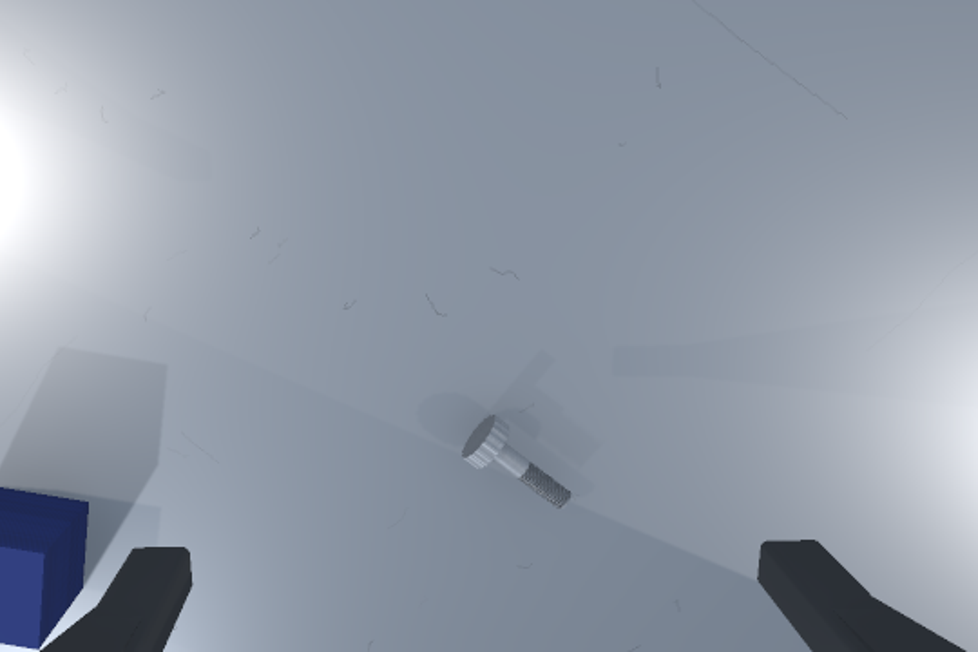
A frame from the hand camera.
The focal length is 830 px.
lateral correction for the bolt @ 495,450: right
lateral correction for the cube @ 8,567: left
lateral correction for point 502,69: right
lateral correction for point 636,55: right
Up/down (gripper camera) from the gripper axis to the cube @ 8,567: down
